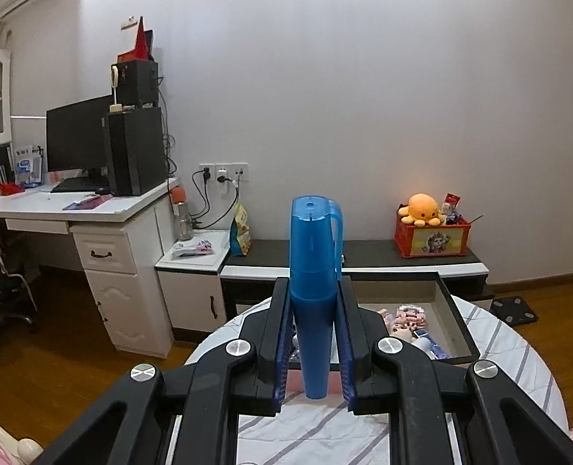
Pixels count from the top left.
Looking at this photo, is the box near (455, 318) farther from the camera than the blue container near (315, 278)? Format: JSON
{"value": true}

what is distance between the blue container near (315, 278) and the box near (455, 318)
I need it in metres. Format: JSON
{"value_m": 0.439}

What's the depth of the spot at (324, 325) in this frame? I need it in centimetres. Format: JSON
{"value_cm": 10.9}

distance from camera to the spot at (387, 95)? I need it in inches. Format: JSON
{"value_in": 50.9}

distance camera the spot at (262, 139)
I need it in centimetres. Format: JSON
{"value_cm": 142.7}

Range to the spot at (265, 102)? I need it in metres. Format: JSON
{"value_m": 1.360}

